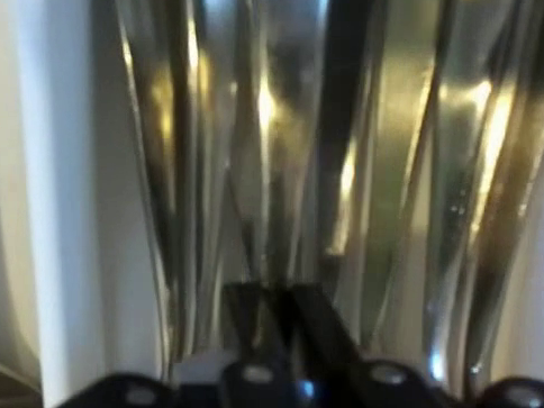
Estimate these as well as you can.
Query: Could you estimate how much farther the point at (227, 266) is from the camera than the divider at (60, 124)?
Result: 37 mm, approximately.
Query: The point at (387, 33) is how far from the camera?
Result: Approximately 181 mm.
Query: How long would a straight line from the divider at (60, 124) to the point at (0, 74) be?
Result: Approximately 39 mm.
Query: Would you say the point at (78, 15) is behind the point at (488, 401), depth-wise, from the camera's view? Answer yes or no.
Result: yes
